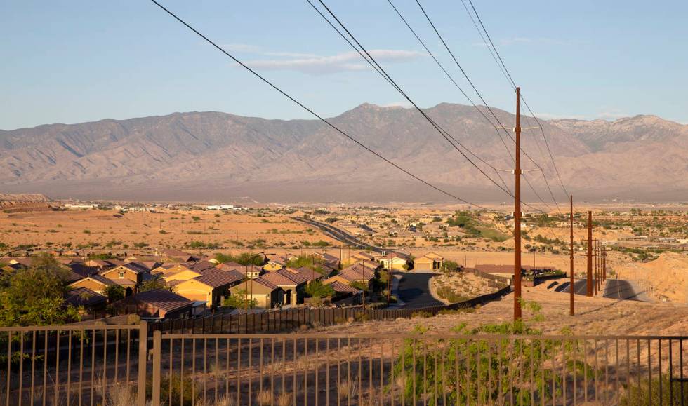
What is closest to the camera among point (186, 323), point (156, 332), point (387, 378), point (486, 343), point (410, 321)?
point (156, 332)

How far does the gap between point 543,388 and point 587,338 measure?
1.01 m

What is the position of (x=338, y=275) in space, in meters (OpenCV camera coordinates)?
(-0.48, 6.61, 74.44)

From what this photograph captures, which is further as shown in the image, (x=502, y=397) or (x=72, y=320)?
(x=72, y=320)

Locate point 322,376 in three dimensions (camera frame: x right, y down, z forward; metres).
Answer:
(-0.56, 4.52, 21.14)

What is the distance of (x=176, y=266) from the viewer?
73500 millimetres

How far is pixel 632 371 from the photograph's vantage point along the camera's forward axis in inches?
813

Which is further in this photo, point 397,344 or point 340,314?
point 340,314

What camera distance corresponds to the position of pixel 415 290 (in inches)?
2938

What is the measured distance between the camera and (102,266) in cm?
7531

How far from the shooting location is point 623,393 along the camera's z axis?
48.5 ft

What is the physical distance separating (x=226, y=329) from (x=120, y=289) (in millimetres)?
18937

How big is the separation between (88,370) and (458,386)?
1465 cm

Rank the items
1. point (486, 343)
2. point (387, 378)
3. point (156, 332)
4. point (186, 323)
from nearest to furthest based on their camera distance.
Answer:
point (156, 332)
point (486, 343)
point (387, 378)
point (186, 323)

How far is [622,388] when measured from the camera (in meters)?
14.7

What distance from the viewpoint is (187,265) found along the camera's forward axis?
253ft

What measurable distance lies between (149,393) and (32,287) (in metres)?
27.7

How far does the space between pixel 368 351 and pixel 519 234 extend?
7508 millimetres

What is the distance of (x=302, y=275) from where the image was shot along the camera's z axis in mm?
72250

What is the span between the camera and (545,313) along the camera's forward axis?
153 ft

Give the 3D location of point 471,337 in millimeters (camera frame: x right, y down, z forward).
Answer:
(1703, 1802, 10891)

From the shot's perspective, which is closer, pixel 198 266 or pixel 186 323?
pixel 186 323

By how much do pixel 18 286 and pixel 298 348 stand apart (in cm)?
1586
